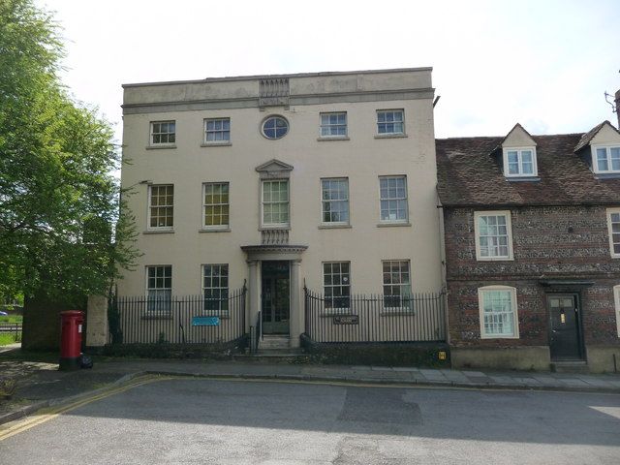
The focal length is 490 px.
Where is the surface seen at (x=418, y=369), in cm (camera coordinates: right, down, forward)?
(337, 427, 1533)

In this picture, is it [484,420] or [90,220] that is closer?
[484,420]

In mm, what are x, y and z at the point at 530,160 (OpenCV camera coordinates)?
(8380, -2744, 18703)

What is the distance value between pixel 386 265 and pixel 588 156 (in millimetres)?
8925

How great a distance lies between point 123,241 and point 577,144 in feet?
59.7

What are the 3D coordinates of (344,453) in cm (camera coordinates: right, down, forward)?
(50, 321, 713)

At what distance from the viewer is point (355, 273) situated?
18.2 m

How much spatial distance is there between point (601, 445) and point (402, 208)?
1158cm

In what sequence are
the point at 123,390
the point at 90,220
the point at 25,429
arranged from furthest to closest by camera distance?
the point at 90,220, the point at 123,390, the point at 25,429

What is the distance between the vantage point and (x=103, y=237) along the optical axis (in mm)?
16188

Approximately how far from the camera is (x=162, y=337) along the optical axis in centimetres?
1767

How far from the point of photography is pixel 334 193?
18.9m

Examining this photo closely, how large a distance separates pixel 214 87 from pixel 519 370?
15197 millimetres

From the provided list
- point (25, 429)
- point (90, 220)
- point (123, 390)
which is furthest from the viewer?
point (90, 220)

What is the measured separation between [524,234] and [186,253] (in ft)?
40.5

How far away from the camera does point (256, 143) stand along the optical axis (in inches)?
756

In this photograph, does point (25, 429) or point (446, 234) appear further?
point (446, 234)

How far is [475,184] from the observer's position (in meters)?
18.2

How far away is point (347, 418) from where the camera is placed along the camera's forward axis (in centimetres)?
930

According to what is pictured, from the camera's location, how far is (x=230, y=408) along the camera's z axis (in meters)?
9.86

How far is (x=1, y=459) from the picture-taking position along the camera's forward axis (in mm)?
6691

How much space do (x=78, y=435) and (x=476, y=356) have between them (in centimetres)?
1250

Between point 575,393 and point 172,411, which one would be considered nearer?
point 172,411
